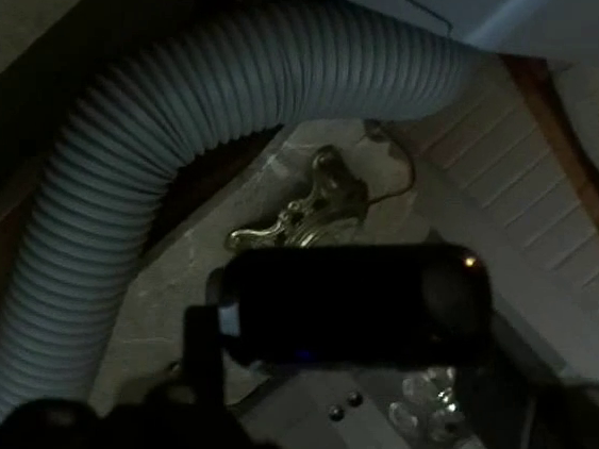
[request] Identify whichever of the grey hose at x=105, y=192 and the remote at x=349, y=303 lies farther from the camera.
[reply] Looks like the grey hose.
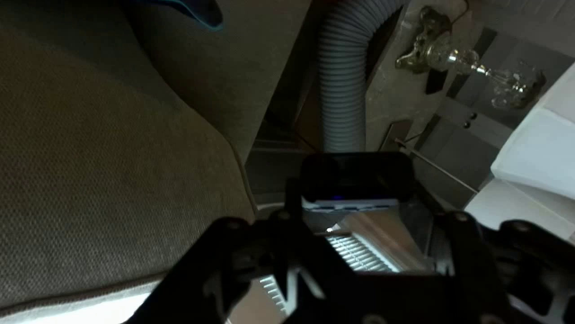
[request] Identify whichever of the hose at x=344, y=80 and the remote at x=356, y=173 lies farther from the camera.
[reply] Looks like the hose.
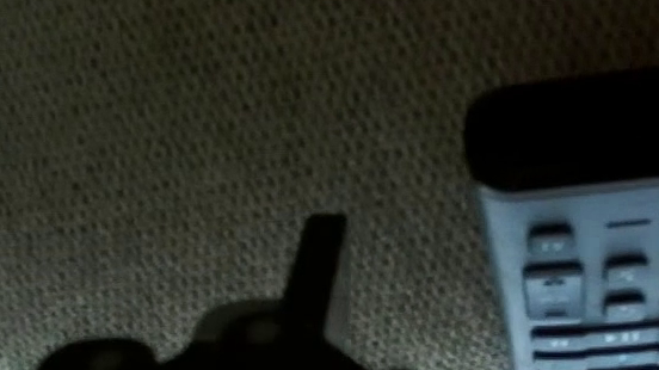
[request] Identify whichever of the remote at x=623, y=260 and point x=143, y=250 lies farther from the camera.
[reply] Looks like point x=143, y=250.
